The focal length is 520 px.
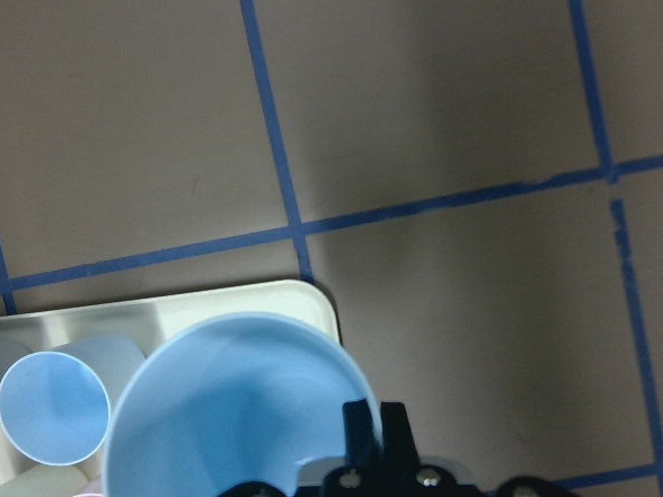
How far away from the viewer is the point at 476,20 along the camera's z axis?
0.385m

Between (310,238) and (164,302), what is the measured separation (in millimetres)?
125

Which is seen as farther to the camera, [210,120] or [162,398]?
[210,120]

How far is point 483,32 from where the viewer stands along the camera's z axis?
38.6 cm

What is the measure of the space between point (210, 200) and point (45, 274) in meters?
0.145

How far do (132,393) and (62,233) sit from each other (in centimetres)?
29.5

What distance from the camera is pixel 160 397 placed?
0.172 meters

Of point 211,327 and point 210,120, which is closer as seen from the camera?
point 211,327

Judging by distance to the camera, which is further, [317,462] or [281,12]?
[281,12]

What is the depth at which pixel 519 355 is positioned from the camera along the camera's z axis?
403mm

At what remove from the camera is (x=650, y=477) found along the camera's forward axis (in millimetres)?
405

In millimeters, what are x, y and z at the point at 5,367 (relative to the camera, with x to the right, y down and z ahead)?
(-239, 88, 383)

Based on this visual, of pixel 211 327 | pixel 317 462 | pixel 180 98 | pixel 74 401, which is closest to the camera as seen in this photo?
pixel 317 462

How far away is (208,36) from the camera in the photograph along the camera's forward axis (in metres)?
0.395

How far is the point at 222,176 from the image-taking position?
0.402m

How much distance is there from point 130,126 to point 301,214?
148 millimetres

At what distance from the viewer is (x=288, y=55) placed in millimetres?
393

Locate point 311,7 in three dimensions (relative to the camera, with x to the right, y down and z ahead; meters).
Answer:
(-0.015, -0.180, 0.390)

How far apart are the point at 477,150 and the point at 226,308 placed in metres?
0.227

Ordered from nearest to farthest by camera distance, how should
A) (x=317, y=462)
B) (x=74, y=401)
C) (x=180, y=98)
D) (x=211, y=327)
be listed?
1. (x=317, y=462)
2. (x=211, y=327)
3. (x=74, y=401)
4. (x=180, y=98)

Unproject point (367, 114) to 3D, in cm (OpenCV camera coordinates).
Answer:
(2.7, -10.1, 39.4)

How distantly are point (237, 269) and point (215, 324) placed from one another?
9.43 inches

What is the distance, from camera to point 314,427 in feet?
0.682
